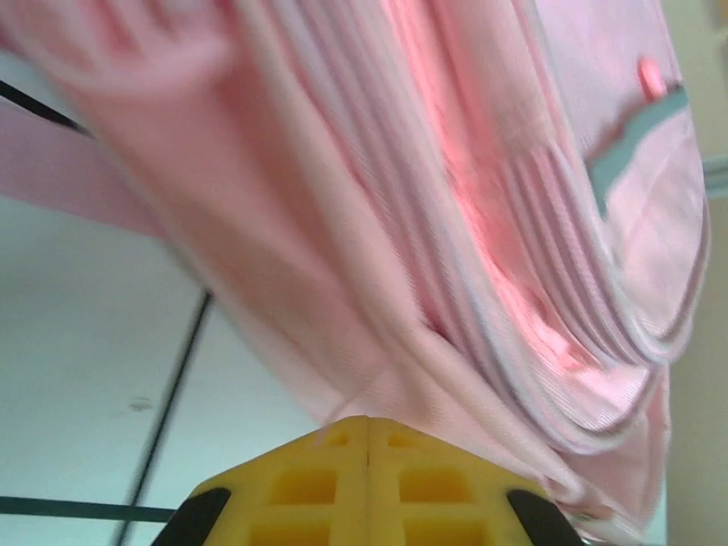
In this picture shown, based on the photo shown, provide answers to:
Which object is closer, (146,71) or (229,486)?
(229,486)

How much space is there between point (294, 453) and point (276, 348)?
8.9 centimetres

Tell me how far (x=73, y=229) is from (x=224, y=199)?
4.4 centimetres

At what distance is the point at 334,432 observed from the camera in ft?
0.27

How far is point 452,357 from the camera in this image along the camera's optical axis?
12.9 cm

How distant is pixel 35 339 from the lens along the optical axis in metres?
0.12

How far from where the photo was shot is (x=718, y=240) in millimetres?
652

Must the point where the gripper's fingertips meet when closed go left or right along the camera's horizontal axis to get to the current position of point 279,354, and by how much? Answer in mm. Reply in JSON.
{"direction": "left", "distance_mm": 31}

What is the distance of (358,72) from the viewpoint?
10.7cm

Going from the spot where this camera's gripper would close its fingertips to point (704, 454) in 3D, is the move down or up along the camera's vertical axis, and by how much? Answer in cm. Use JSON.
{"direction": "down", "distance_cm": 19.2}

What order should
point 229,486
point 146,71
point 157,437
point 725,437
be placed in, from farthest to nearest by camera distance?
point 725,437 > point 157,437 > point 146,71 > point 229,486

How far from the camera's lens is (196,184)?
0.13 meters

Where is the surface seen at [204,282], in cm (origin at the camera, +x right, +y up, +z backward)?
(-5.4, -0.2, -15.3)

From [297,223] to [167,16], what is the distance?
0.206ft

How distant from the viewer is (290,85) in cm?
10.8

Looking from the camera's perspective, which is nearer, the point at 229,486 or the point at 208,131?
the point at 229,486

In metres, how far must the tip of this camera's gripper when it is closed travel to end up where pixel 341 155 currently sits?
0.07

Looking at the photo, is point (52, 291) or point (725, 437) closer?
point (52, 291)

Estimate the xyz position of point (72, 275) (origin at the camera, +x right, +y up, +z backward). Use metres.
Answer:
(-0.083, 0.000, -0.127)

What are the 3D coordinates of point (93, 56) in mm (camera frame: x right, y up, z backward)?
(-70, 57, -115)

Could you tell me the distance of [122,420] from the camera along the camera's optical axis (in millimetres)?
132

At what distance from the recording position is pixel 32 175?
12.3cm

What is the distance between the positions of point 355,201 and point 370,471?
6.8cm

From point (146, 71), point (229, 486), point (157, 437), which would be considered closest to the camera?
point (229, 486)

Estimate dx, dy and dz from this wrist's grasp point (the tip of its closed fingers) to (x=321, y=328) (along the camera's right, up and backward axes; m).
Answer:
(-0.014, 0.017, -0.050)

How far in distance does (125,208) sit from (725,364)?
2.379 ft

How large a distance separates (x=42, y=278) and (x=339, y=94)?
3.71 inches
